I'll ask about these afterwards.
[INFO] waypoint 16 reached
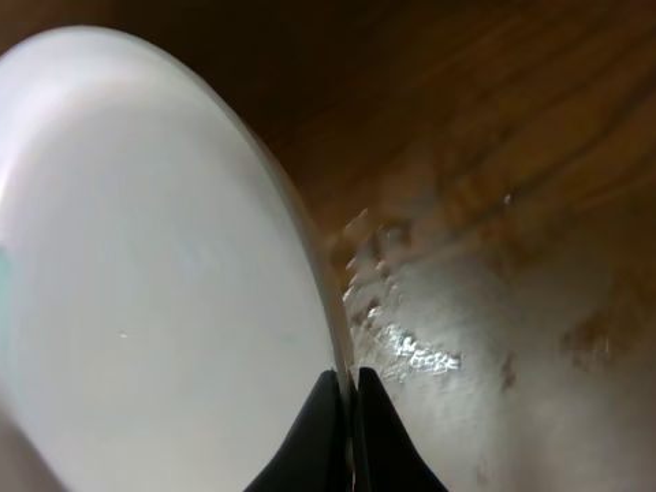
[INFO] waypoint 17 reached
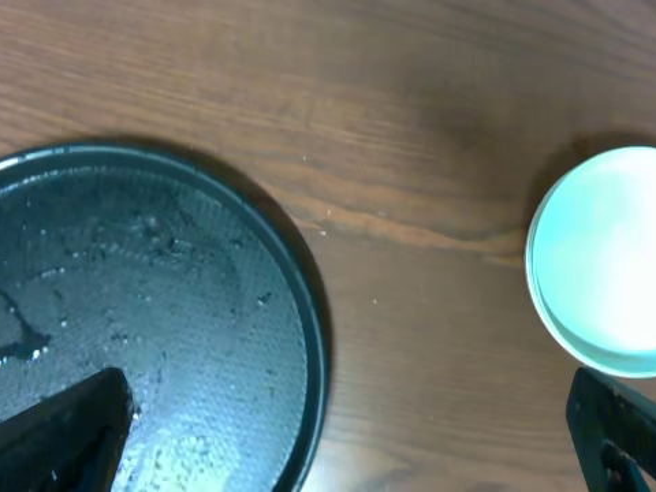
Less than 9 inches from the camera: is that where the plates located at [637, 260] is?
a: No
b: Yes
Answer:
a
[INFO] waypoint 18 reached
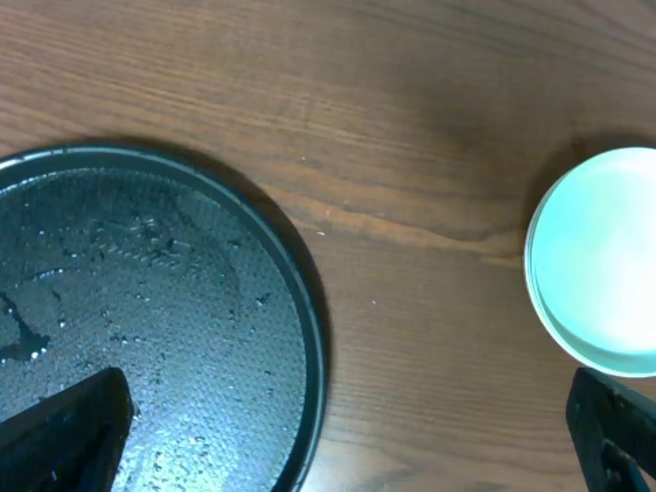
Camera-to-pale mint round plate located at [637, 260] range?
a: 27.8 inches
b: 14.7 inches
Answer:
b
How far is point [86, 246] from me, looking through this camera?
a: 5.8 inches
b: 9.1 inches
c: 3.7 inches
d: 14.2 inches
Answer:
d
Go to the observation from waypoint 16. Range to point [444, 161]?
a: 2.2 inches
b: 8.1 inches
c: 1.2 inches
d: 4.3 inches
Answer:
b
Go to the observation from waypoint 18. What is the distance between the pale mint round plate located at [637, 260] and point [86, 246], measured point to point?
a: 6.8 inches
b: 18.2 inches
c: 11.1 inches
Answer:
b
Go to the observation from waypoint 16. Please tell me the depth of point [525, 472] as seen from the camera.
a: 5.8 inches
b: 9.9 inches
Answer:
b
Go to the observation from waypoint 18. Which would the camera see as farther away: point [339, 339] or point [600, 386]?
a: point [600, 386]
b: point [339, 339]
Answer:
b
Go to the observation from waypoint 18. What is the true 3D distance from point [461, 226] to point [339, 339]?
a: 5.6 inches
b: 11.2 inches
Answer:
a
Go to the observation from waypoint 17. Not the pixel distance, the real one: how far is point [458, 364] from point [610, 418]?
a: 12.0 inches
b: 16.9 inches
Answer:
a
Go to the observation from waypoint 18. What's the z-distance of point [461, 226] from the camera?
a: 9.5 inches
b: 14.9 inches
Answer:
b
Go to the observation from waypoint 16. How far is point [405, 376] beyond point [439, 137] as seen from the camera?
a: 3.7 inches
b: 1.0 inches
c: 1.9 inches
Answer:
c
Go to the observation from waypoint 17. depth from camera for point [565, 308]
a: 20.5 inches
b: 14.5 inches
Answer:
b
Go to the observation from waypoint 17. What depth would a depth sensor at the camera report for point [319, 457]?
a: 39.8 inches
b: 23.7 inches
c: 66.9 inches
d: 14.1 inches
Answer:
d
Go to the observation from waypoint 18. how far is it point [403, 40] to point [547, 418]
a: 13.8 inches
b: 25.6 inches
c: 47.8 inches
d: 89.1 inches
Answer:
a
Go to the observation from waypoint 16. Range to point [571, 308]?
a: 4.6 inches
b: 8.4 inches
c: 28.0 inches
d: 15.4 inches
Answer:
b
